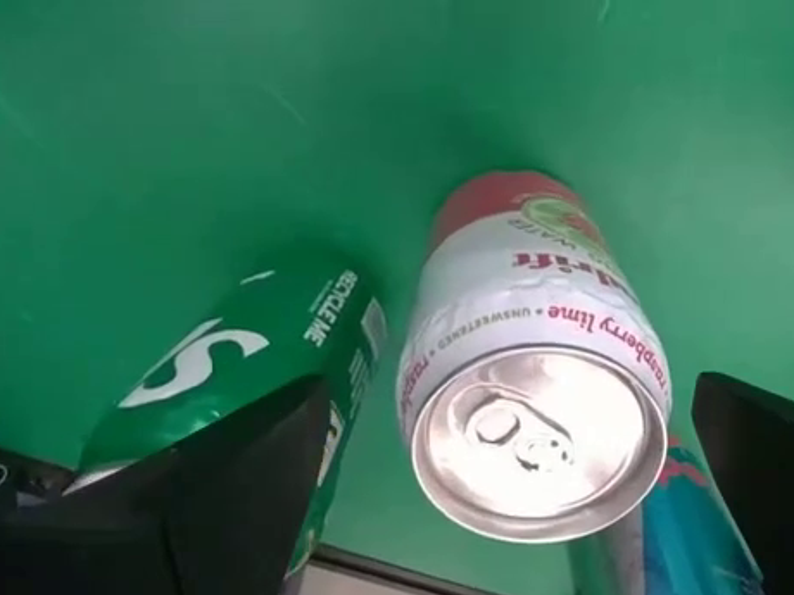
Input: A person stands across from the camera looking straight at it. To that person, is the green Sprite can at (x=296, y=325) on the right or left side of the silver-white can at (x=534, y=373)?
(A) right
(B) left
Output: A
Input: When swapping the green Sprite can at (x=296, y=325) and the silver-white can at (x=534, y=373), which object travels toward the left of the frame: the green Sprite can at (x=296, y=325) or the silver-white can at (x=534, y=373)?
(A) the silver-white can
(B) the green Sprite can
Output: A
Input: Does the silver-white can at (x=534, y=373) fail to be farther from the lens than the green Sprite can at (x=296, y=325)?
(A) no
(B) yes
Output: B
